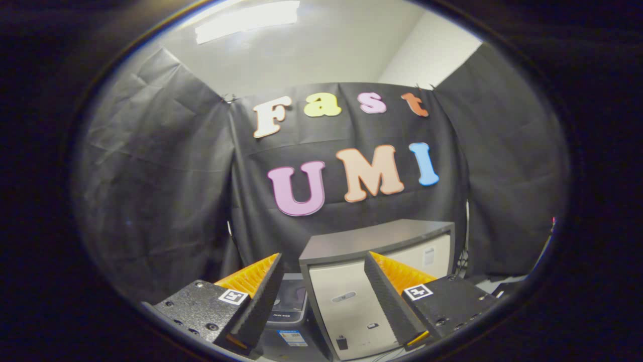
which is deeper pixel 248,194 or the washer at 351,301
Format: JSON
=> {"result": "pixel 248,194"}
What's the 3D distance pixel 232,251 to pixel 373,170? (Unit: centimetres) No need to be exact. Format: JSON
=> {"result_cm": 91}
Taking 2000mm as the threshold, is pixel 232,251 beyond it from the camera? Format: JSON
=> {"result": false}
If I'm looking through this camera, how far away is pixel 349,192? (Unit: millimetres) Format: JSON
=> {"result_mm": 810}
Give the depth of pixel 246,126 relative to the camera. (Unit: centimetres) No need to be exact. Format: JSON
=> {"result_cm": 92}
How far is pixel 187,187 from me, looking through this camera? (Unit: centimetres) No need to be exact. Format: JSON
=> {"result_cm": 56}
